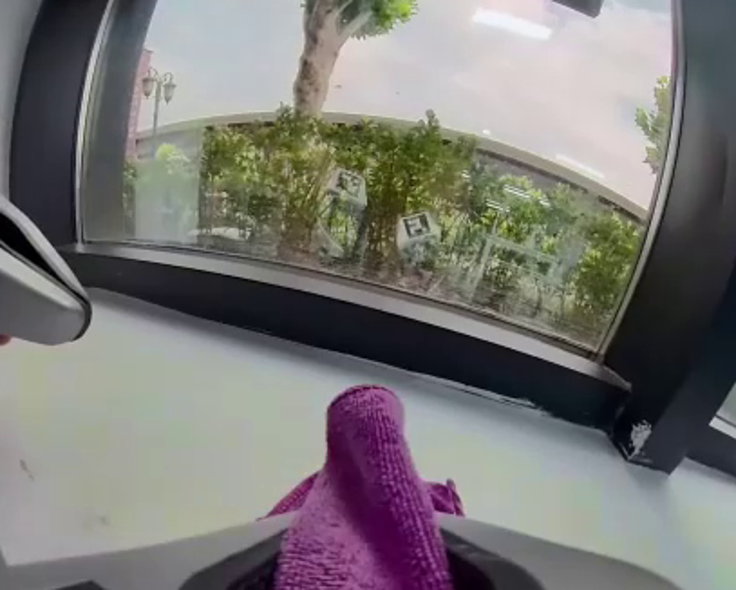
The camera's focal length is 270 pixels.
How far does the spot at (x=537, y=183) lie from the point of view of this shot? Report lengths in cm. Roughly 27.2 cm from the viewpoint.
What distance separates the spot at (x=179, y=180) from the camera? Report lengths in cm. That's 37.2 cm.
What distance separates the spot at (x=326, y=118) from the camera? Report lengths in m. It's about 0.314 m away.
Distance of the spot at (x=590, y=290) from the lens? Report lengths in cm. Around 26.9 cm.
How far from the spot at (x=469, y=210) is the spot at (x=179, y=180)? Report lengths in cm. 40.4 cm
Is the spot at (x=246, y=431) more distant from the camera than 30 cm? No.
